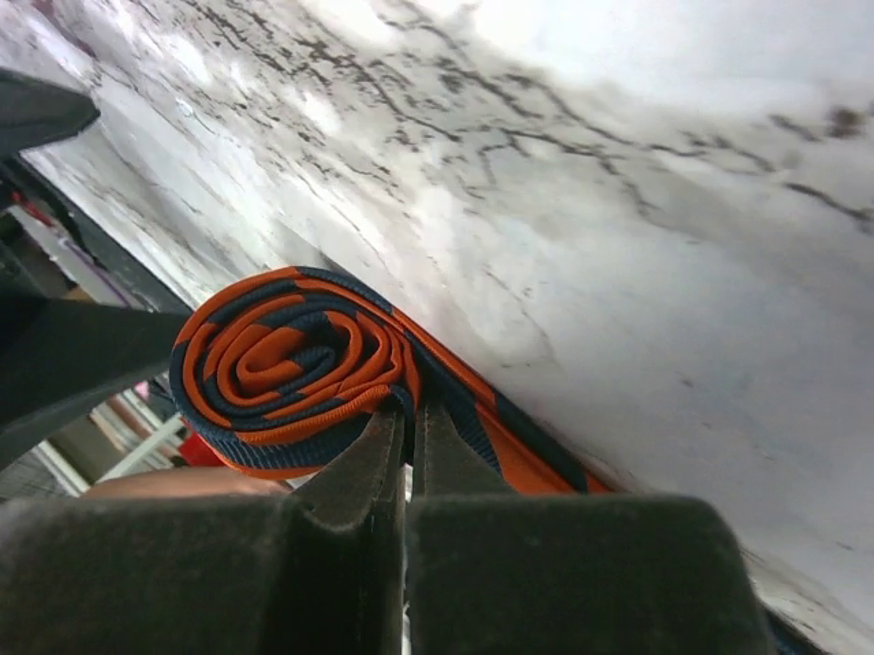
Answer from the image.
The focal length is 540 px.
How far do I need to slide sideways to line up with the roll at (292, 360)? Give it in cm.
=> About 3.2 centimeters to the left.
